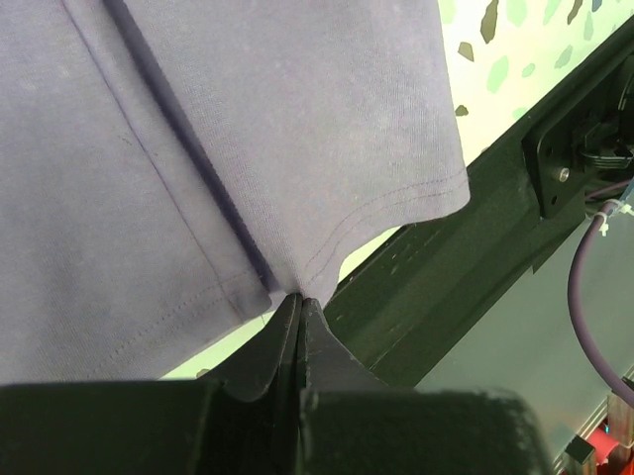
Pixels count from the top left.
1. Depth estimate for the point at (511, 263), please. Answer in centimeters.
Approximately 27.2 centimeters.
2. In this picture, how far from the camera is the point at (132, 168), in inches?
That's 5.2 inches.
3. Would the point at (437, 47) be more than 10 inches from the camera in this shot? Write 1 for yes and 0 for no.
0
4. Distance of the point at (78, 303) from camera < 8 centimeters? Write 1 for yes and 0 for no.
0
